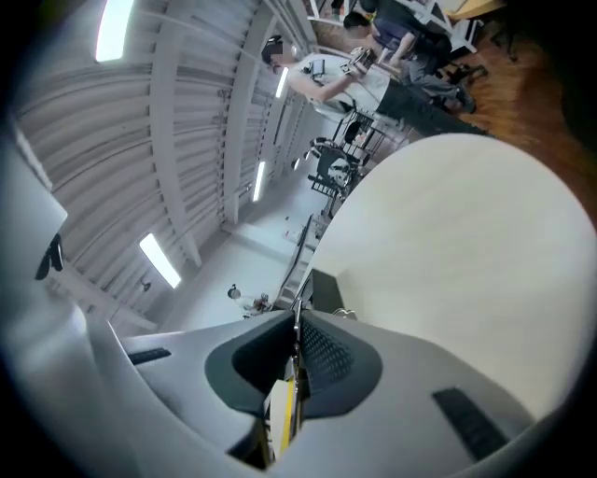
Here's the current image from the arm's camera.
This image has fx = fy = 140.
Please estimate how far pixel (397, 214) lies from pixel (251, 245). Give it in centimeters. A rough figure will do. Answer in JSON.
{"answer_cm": 376}
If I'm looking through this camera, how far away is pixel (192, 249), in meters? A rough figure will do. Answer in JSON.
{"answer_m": 2.37}
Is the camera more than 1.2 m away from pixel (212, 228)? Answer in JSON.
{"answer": true}
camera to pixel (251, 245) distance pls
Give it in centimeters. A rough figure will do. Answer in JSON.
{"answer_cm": 371}
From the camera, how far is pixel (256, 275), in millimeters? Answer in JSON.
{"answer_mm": 3329}
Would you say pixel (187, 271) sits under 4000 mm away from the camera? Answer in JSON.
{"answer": true}
